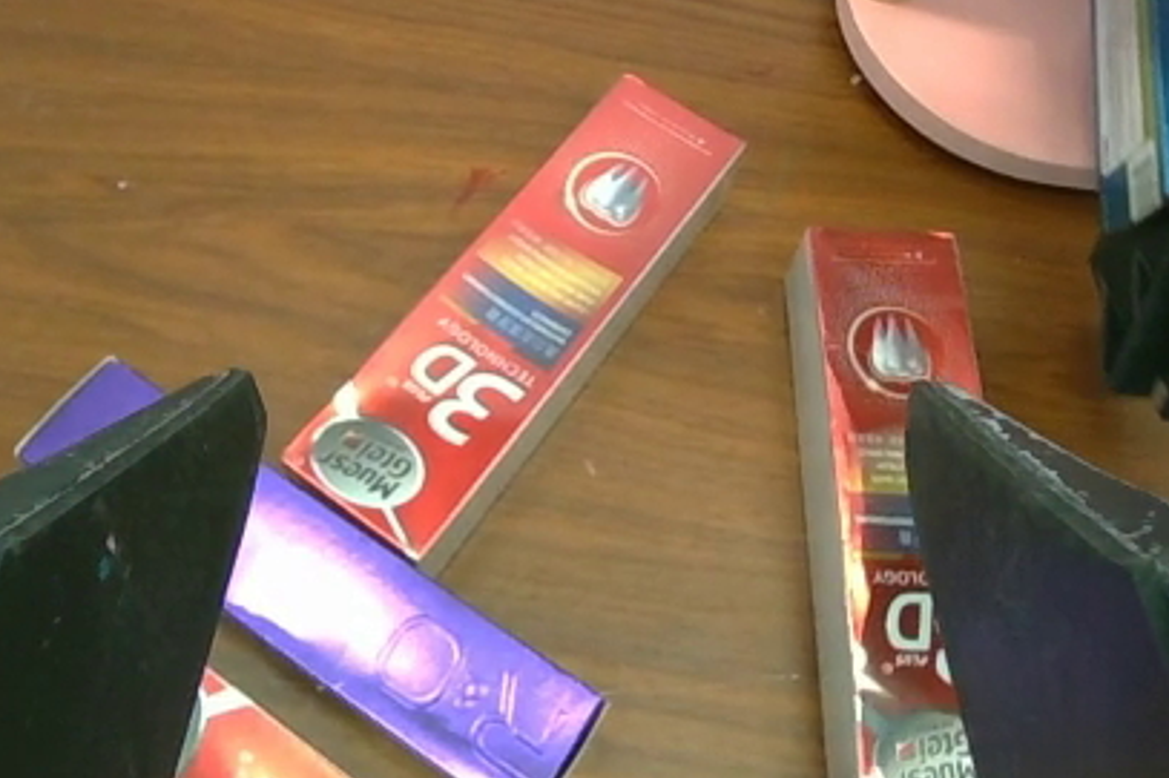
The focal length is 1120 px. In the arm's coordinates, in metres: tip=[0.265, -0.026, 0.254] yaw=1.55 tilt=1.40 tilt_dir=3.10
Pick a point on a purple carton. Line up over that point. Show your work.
Purple carton: at (472, 701)
Going straight down, the gripper lands at: (539, 680)
Error right in the image ≈ -0.018 m
Error up in the image ≈ -0.006 m
Image right, in the arm's axes = (cos(yaw), sin(yaw)) = (cos(1.55), sin(1.55)) = (0.021, 1.000)
Image up, in the arm's axes = (-sin(yaw), cos(yaw)) = (-1.000, 0.021)
Move = error right × image right + error up × image up = -0.018 × (0.021, 1.000) + (-0.006) × (-1.000, 0.021) = (0.006, -0.018) m
New position = tip + move = (0.265, -0.026) + (0.006, -0.018) = (0.271, -0.044) m
Distance to move = √(0.006² + (-0.018)²) = 0.019 m
Already lined up (within 0.02 m)? 0.019 < 0.02, so yes
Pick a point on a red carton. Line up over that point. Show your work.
Red carton: at (446, 409)
Going straight down, the gripper lands at: (539, 680)
Error right in the image ≈ -0.033 m
Error up in the image ≈ 0.083 m
Image right, in the arm's axes = (cos(yaw), sin(yaw)) = (cos(1.55), sin(1.55)) = (0.021, 1.000)
Image up, in the arm's axes = (-sin(yaw), cos(yaw)) = (-1.000, 0.021)
Move = error right × image right + error up × image up = -0.033 × (0.021, 1.000) + 0.083 × (-1.000, 0.021) = (-0.084, -0.031) m
New position = tip + move = (0.265, -0.026) + (-0.084, -0.031) = (0.181, -0.057) m
Distance to move = √((-0.084)² + (-0.031)²) = 0.090 m
Already lined up (within 0.02 m)? 0.090 ≥ 0.02, so no
